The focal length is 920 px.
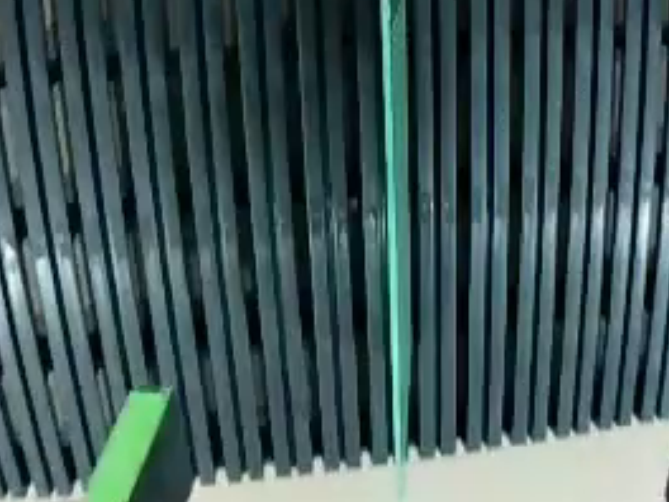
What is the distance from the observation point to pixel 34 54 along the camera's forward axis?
22.7 cm

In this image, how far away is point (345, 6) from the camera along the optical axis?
0.24 m

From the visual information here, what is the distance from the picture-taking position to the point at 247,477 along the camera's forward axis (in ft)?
0.96

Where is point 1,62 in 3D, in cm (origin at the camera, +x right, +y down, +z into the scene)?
(-9.1, -4.9, 23.1)

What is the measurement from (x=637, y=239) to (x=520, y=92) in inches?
2.49

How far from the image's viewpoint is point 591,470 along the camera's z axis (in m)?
0.33

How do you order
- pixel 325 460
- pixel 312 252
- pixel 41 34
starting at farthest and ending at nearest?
pixel 325 460 > pixel 312 252 > pixel 41 34

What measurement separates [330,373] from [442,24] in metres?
0.11

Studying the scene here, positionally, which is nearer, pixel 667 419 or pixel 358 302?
pixel 358 302

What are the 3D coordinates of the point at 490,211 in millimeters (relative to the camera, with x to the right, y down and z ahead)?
(46, -11, 263)

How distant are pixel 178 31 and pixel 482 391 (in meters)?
0.15

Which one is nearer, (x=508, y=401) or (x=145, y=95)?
(x=145, y=95)

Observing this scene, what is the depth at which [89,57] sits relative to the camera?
22.9 cm

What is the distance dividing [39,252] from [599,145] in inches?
6.51

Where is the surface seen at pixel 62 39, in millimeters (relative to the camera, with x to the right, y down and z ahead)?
(-72, -54, 226)

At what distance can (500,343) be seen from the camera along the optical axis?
0.28 meters

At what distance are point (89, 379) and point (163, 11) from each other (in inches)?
4.36

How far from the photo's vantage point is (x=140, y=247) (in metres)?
0.25

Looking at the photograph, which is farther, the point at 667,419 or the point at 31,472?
the point at 667,419

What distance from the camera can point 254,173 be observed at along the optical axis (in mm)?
248

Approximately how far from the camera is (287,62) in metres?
0.24

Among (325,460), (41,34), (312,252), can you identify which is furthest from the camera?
(325,460)

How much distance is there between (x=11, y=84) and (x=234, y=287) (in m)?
0.09
